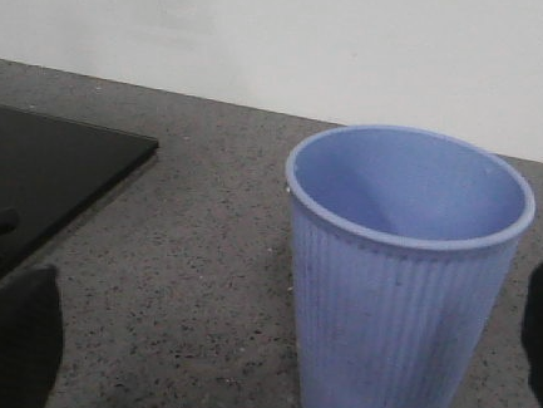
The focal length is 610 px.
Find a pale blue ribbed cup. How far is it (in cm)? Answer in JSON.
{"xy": [410, 217], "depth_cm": 24.2}
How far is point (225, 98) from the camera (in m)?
0.54
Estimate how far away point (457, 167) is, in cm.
23.3
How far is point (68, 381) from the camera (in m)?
0.25
